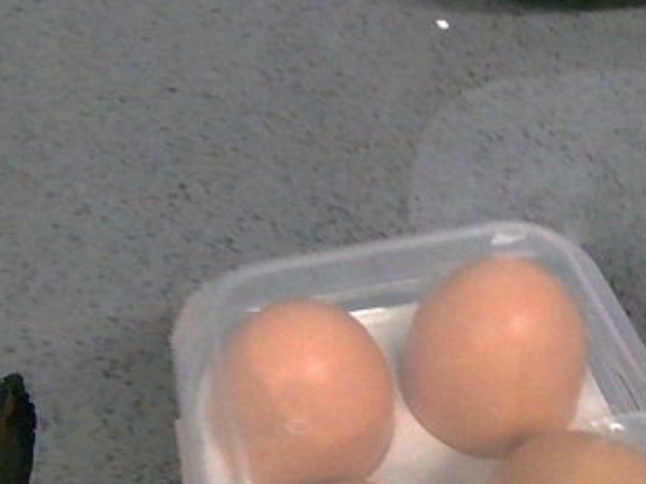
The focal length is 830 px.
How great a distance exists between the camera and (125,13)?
370 mm

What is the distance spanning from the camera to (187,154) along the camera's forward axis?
0.998ft

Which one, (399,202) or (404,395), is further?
(399,202)

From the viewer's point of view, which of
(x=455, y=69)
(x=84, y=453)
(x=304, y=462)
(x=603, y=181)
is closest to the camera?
(x=304, y=462)

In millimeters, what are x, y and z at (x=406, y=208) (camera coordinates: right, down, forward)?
(29, -12, 289)

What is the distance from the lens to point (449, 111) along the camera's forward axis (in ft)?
1.076

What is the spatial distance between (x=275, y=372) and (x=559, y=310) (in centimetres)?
6.4

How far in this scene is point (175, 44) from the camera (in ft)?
1.160

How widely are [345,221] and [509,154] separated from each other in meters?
0.073

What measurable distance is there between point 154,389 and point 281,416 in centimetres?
7.7

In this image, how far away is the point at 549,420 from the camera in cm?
18.3

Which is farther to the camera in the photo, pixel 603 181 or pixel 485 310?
pixel 603 181

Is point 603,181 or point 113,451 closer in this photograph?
point 113,451

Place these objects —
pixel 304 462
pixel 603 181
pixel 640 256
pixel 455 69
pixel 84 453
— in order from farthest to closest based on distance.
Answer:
pixel 455 69 → pixel 603 181 → pixel 640 256 → pixel 84 453 → pixel 304 462

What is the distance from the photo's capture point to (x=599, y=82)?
347 mm

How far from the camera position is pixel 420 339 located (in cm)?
18.6

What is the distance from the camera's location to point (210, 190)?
0.291 m

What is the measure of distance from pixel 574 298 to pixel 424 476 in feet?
0.173

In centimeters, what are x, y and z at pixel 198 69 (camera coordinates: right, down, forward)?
(-5.2, -7.2, 34.2)

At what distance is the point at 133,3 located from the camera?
377 mm

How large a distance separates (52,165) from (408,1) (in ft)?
0.597

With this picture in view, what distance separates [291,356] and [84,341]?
9.8 centimetres

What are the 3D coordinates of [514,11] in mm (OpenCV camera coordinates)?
(87, -106, 381)
